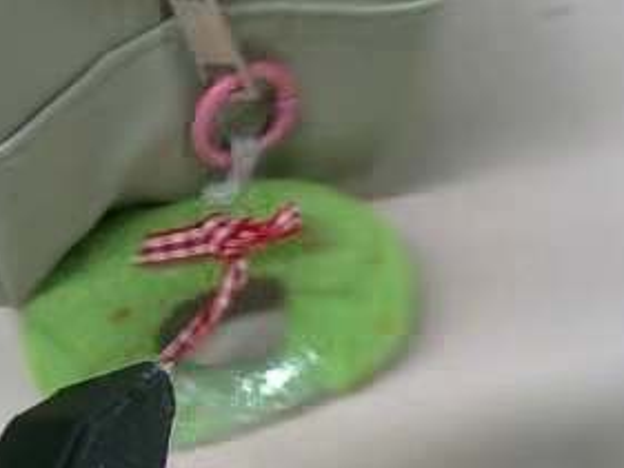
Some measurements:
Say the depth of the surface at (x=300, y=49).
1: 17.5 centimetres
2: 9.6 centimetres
1
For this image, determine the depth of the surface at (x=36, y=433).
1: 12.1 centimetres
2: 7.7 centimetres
2
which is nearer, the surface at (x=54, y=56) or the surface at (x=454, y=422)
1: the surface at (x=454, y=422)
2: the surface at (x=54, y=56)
2
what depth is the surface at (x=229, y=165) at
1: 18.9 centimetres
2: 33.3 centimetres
1
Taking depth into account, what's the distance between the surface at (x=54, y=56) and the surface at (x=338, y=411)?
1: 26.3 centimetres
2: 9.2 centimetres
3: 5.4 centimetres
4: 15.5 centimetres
2
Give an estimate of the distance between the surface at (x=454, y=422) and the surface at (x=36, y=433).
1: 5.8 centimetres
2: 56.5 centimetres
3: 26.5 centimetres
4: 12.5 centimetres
4
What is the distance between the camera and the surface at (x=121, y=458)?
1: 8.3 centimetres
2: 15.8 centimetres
1
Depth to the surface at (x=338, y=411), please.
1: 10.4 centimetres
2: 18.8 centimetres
2
